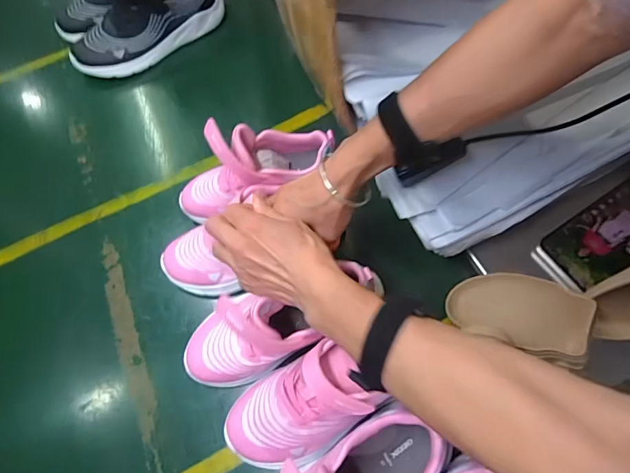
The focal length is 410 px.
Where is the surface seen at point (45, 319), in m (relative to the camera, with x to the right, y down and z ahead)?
(-0.443, 0.134, 0.705)

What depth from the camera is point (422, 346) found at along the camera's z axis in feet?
0.886

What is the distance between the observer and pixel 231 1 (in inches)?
27.84

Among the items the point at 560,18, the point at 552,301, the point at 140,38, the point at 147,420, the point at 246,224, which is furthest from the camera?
the point at 140,38

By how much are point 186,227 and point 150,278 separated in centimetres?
7.5

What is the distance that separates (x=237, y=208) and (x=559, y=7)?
0.948 ft

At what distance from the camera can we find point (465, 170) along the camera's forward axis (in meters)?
0.424

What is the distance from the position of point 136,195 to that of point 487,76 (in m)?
0.471

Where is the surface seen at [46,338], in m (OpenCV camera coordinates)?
(-0.439, 0.164, 0.703)

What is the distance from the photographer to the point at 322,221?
0.388 metres

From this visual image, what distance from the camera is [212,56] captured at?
682mm

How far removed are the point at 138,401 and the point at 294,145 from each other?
33.4 centimetres

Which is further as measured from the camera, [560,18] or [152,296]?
[152,296]

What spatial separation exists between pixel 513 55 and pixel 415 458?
0.348m

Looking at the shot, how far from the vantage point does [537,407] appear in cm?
22.1

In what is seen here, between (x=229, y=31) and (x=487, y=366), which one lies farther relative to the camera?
(x=229, y=31)

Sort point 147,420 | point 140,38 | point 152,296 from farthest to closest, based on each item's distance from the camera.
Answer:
point 140,38 > point 152,296 > point 147,420

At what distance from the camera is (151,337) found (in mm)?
493

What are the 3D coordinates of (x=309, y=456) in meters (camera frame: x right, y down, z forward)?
(-0.005, 0.207, 0.416)

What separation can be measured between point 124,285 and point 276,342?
25.2cm

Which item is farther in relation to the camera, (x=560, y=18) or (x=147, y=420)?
(x=147, y=420)

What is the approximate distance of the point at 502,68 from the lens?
0.275m

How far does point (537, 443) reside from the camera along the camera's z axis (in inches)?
8.29
